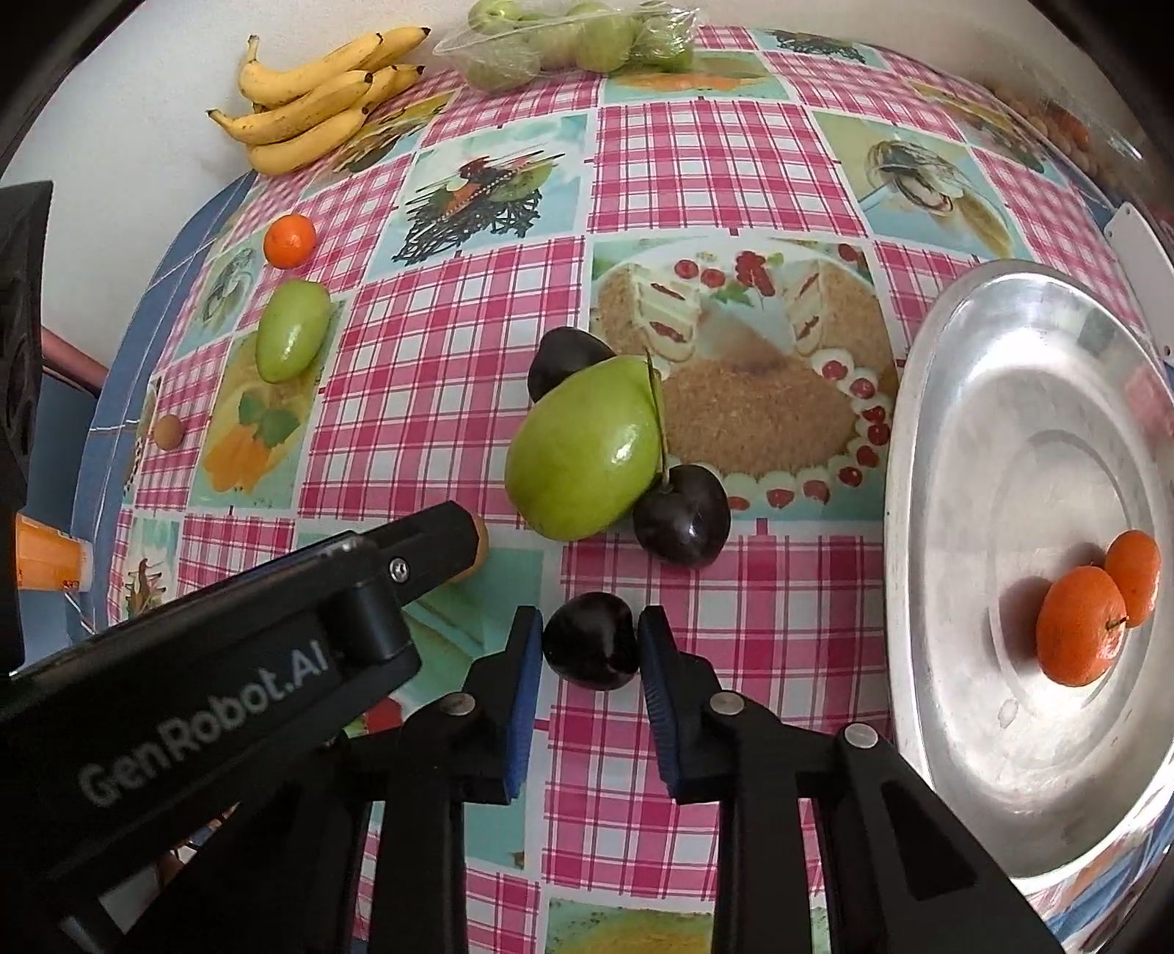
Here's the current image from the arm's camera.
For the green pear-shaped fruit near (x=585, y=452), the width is 4.4cm.
